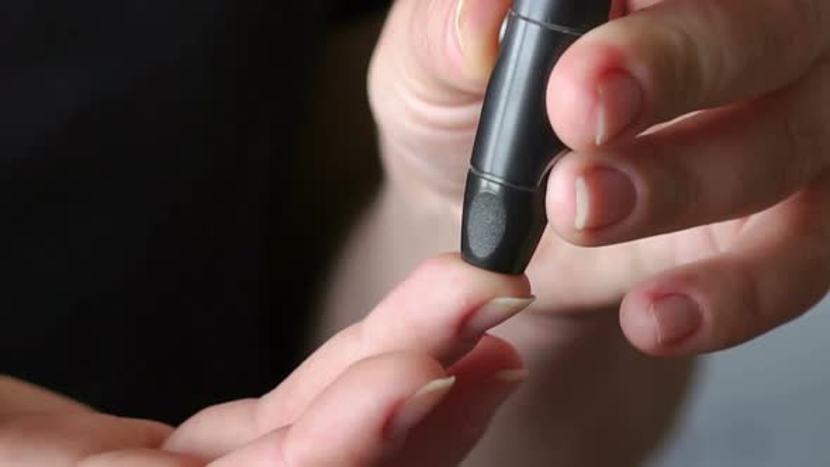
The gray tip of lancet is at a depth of twenty-six centimetres.
